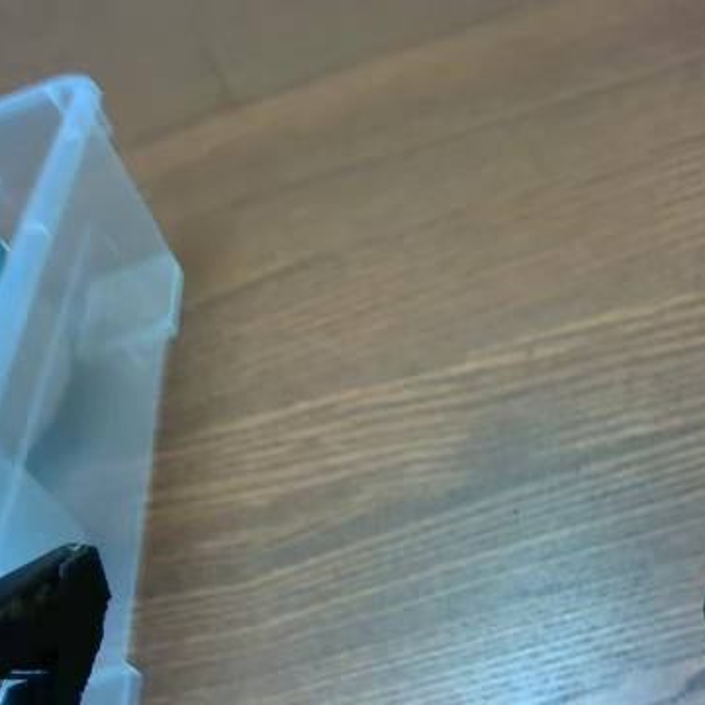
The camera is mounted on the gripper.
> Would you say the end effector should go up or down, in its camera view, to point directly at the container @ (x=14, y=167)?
up
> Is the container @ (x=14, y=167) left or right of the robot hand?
left
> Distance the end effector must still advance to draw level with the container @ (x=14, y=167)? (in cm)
32.6 cm
